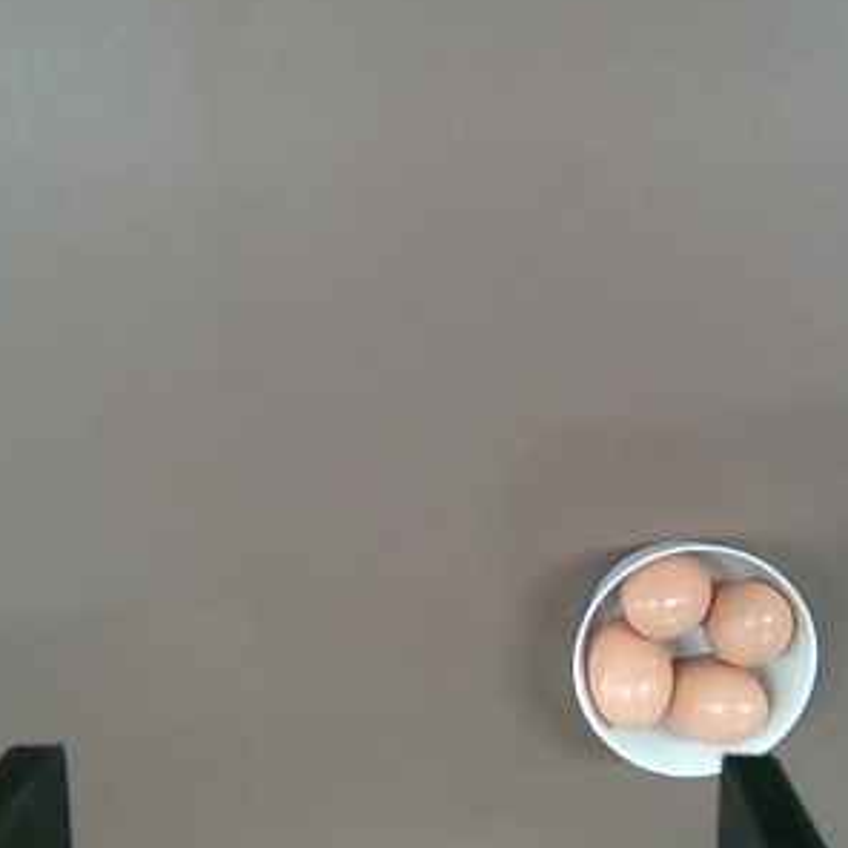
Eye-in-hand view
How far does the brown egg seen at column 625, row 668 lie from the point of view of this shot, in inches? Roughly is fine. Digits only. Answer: 21
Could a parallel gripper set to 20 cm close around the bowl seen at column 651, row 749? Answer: Yes.
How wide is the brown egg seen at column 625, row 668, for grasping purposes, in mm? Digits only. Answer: 40
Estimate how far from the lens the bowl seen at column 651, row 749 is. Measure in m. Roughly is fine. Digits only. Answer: 0.54
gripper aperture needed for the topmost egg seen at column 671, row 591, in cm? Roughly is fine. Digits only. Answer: 4
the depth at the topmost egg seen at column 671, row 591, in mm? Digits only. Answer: 525
